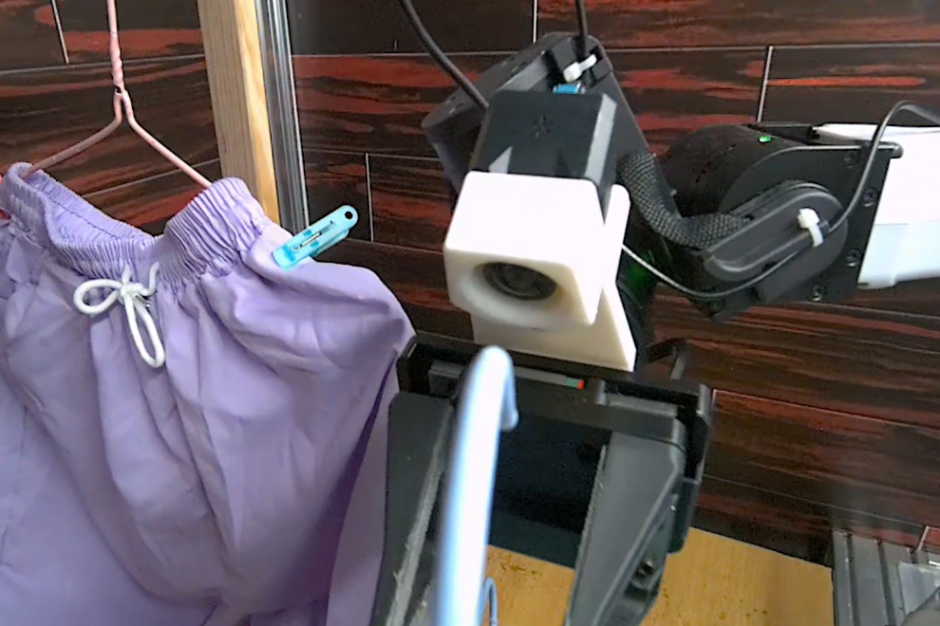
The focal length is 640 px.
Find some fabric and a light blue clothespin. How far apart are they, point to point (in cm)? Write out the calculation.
Fabric: pixel (179, 494), depth ≈ 44.4 cm
Light blue clothespin: pixel (325, 233), depth ≈ 38.1 cm
Gap across the image ≈ 19.5 cm
Depth gap = 44.4 − 38.1 = 6.3 cm
Total distance = √(gap across the image² + depth gap²) = √(19.5² + 6.3²) = 20.5 cm
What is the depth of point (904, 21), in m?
0.526
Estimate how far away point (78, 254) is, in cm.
41.4
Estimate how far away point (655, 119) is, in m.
0.638
